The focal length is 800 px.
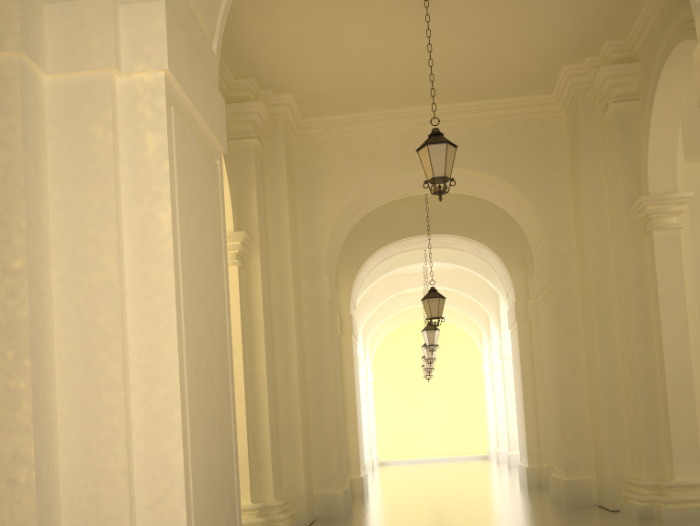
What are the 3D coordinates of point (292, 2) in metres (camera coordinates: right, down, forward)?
(-0.70, -3.11, 10.31)

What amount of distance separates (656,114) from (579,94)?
199cm

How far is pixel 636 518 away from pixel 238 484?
6734mm

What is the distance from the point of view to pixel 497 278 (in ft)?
75.3

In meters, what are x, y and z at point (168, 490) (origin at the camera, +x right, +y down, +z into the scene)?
(-1.05, 1.31, 4.52)

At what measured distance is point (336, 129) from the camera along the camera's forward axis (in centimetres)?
1379

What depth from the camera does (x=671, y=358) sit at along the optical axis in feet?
34.8

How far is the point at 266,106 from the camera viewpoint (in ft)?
41.7

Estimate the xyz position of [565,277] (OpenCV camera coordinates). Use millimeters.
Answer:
(3451, 237, 13026)

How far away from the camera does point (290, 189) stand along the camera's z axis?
517 inches

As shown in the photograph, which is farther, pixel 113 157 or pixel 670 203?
pixel 670 203

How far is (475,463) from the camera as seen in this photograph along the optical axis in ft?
96.1

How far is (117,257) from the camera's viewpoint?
4731 millimetres

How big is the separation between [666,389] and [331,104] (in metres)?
6.71

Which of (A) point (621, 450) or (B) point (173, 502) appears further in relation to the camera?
(A) point (621, 450)

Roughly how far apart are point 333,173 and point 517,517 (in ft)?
20.7

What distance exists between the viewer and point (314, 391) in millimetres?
13040

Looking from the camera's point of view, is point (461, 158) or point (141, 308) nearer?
point (141, 308)

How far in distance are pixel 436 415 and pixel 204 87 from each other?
3445 cm

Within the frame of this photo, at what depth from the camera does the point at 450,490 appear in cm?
1712

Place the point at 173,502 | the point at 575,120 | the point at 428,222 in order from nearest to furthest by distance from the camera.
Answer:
the point at 173,502 < the point at 575,120 < the point at 428,222

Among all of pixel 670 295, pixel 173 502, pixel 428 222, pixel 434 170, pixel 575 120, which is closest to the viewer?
pixel 173 502

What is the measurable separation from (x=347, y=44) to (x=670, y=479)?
7.25 metres
